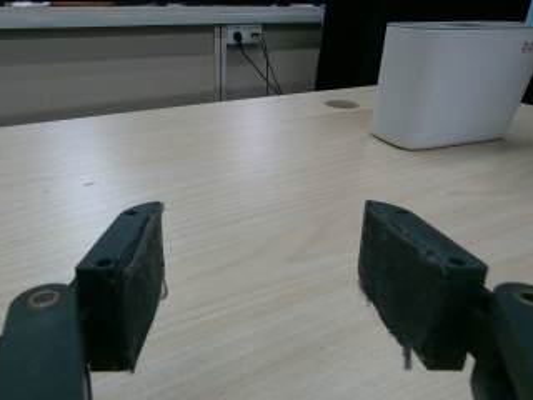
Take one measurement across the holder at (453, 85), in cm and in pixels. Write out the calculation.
Actual size ~ 14.7 cm
Edges: (377, 85), (527, 85)
Apparent size = 527 - 377 = 150 px
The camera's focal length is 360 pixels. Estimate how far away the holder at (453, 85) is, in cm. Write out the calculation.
Depth = focal length * actual size / apparent size = 360 * 14.7 / 150 = 35.3 cm
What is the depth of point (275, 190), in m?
0.286
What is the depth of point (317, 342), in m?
0.160
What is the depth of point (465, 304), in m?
0.069
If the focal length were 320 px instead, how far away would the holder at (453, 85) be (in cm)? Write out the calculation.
Depth = focal length * actual size / apparent size = 320 * 14.7 / 150 = 31.4 cm
